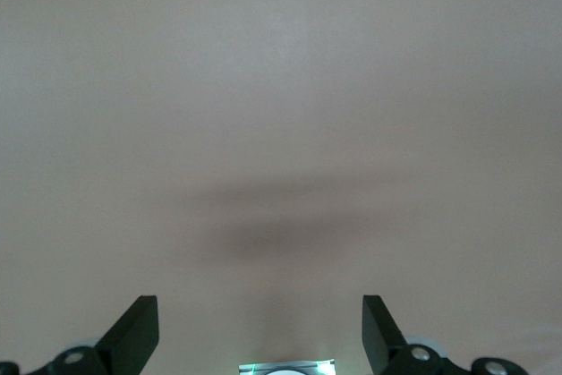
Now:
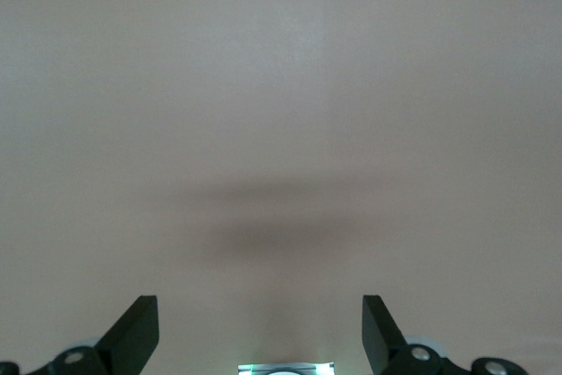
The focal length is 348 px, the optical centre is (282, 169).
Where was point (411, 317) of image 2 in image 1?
[410, 311]
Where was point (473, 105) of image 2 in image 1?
[463, 95]
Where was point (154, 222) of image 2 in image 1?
[149, 226]
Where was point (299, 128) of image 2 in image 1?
[288, 126]
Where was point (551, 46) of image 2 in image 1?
[540, 31]
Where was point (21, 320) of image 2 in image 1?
[24, 328]
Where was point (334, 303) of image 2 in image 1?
[332, 300]
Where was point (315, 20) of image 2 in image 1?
[299, 16]
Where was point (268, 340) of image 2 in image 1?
[268, 339]
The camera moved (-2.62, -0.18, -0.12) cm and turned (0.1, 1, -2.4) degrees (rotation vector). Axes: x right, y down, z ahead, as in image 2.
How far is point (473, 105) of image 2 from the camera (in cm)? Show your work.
Same point in image 1: (463, 95)
Lens distortion: small
With the camera's turn undone = (463, 95) rotated by (-0.1, -1, 2.4) degrees = (458, 104)
Disparity in x = 458 − 473 = -15 px
Pixels from centre = 458 − 282 = 176 px
Depth = (focal length × move right − pixels from centre × move ahead) / disparity = (348 × (-2.62) − 176 × (-0.12)) / (-15) = (-911.76 − (-21.12)) / (-15) = -890.64 / (-15) = 59.4 cm
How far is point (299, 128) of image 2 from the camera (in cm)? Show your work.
Same point in image 1: (288, 126)
Lens distortion: small
With the camera's turn undone = (288, 126) rotated by (-0.1, -1, 2.4) degrees = (284, 127)
Disparity in x = 284 − 299 = -15 px
Pixels from centre = 284 − 282 = 2 px
Depth = (focal length × move right − pixels from centre × move ahead) / disparity = (348 × (-2.62) − 2 × (-0.12)) / (-15) = (-911.76 − (-0.24)) / (-15) = -911.52 / (-15) = 60.8 cm
